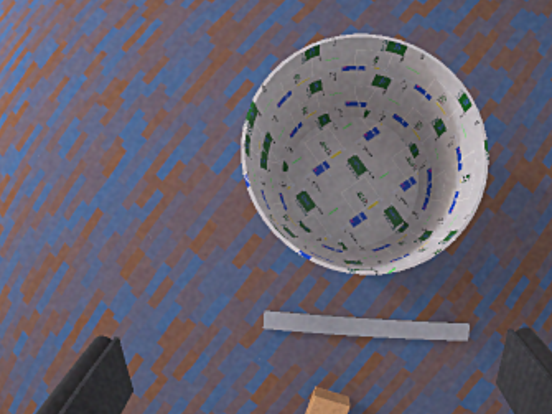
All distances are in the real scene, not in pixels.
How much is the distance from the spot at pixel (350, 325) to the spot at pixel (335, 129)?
0.194 metres

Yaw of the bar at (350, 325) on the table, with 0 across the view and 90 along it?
5 degrees

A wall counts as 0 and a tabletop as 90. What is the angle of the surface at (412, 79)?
3 degrees

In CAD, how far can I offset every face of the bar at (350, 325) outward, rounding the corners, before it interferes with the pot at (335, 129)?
0.063 metres

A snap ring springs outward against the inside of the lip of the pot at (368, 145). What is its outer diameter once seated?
0.164 metres

